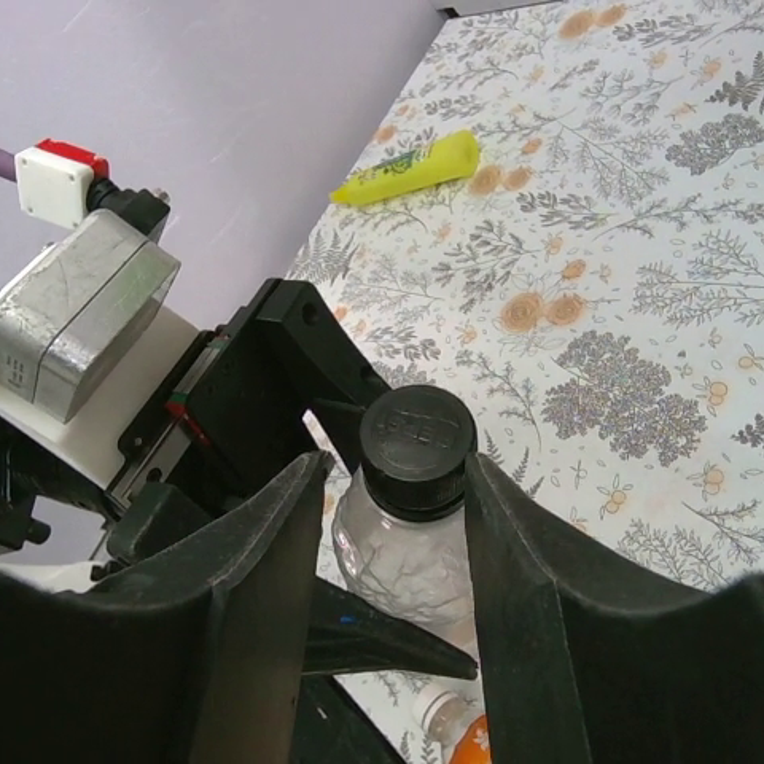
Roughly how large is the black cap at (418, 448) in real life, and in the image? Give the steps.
Physical span: about 3.5 cm
Endpoints: (418, 385), (418, 521)
Apparent span = 521 - 385 = 136 px
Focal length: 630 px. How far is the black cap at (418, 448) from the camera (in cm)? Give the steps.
Depth = focal length * physical span / apparent span = 630 * 3.5 / 136 = 16.2 cm
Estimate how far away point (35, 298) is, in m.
0.14
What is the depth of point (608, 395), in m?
0.45
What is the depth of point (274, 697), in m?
0.10
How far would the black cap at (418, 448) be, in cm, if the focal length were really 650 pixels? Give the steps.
Depth = focal length * physical span / apparent span = 650 * 3.5 / 136 = 16.7 cm
